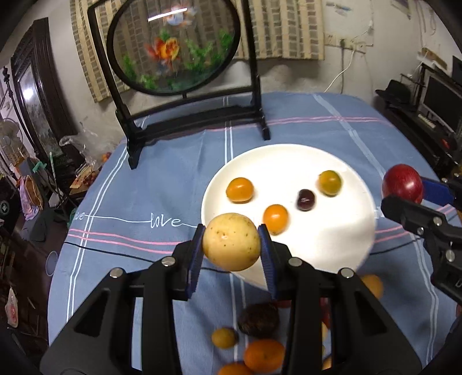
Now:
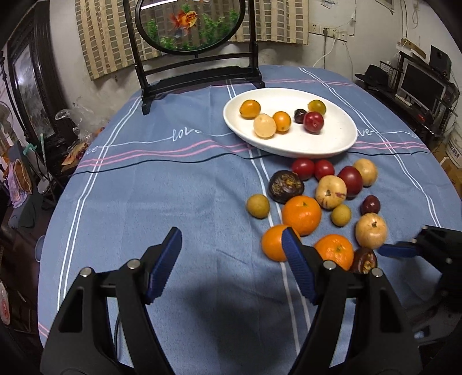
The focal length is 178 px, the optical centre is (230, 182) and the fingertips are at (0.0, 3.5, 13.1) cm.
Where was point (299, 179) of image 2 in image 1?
[275, 315]
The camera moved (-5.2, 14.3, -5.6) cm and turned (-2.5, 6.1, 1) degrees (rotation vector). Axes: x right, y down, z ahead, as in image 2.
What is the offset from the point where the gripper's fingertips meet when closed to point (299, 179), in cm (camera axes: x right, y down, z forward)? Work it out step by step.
Same point in image 1: (275, 315)
Lens distortion: too large to triangulate
Estimated depth ≈ 21.0 cm
Right of the camera ≈ 8.5 cm
Down from the camera ≈ -0.4 cm
From the fingertips = (right, down, depth) - fingertips = (8.5, -0.4, 21.0) - (0.0, 3.5, 13.1) = (8.5, -3.9, 7.9) cm
Between the fingers? no
